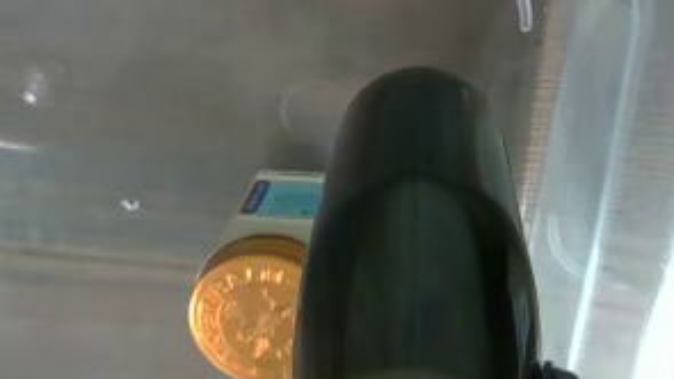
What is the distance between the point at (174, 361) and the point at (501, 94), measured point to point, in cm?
14.3 cm.
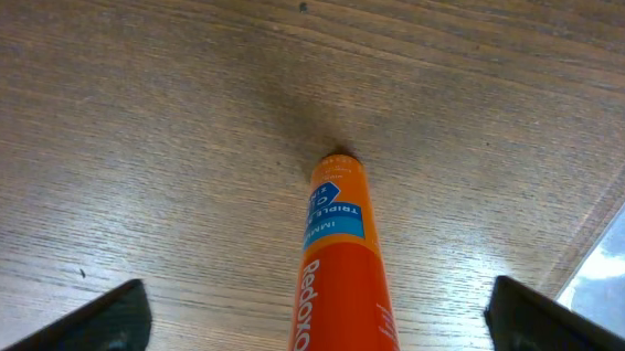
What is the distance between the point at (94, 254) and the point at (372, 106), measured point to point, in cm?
17.9 cm.
